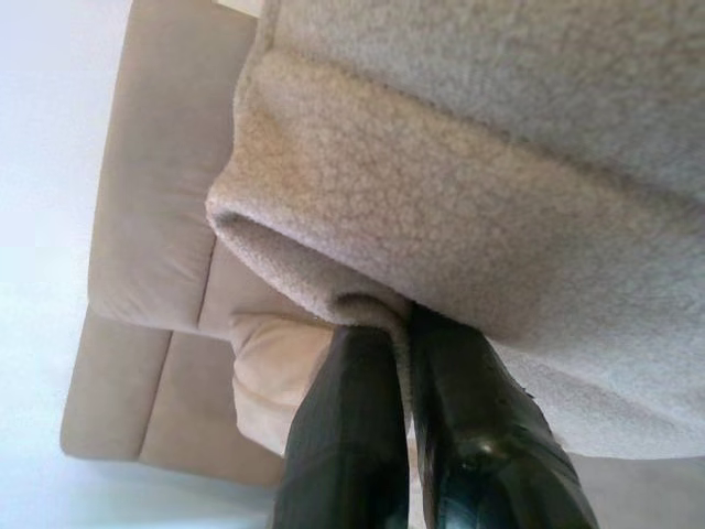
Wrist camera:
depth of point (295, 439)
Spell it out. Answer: six centimetres
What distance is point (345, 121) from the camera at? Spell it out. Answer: six centimetres
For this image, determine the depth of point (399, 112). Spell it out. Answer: six centimetres
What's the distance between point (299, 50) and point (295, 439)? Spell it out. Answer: six centimetres
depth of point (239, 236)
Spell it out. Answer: seven centimetres
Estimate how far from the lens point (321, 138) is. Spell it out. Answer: six centimetres
